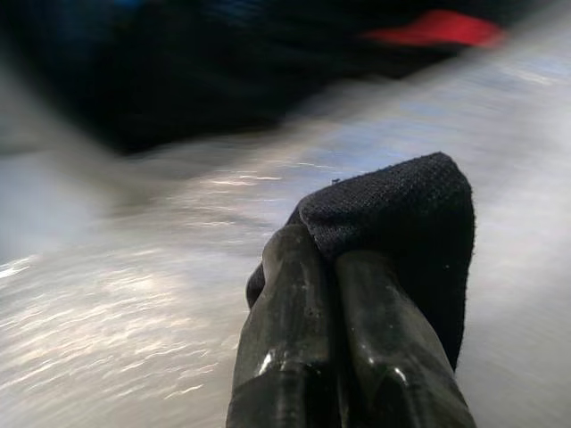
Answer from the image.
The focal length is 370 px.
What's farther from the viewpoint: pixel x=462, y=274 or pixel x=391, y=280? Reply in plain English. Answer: Farther: pixel x=462, y=274
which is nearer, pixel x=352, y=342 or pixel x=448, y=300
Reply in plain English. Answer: Pixel x=352, y=342, I think.
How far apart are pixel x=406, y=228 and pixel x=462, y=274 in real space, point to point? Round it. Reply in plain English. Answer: Approximately 1 inch.
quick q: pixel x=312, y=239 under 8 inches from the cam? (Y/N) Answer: Y.
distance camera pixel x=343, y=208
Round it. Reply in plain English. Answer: 3 inches, roughly.
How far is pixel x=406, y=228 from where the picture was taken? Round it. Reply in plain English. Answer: I'd say 3 inches.
